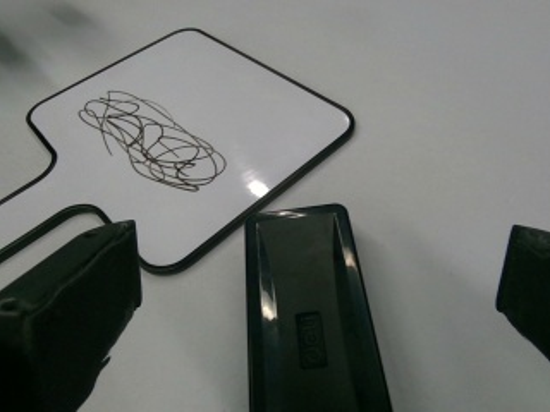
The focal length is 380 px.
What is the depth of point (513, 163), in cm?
21.3
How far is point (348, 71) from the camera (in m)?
0.279
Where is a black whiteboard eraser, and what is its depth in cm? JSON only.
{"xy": [317, 373], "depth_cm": 13.2}
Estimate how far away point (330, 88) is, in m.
0.268
